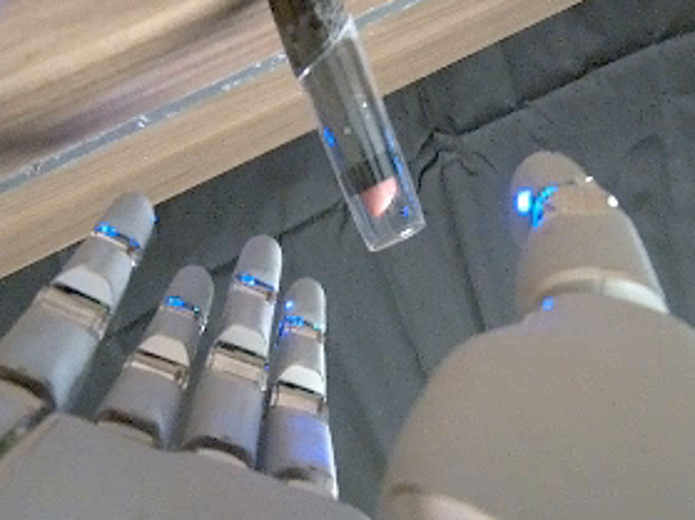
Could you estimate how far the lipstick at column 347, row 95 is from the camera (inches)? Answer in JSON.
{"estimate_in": 6}
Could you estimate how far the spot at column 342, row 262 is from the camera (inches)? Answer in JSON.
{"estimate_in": 24}
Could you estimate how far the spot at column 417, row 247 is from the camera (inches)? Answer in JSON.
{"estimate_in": 25}
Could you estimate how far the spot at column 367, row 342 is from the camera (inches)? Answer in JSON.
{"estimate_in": 25}
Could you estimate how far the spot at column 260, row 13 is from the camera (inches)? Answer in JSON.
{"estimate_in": 7}
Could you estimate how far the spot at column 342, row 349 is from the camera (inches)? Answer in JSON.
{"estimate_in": 25}
